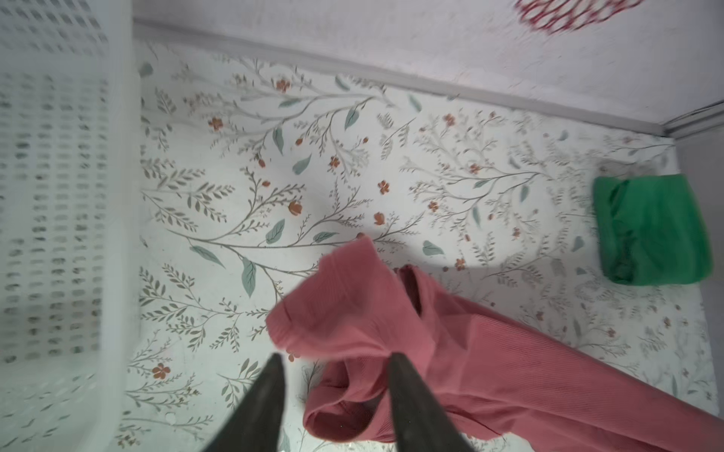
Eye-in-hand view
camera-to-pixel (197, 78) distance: 29.0cm
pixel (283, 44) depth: 32.0cm
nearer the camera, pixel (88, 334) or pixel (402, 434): pixel (402, 434)
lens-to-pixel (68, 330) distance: 23.0cm
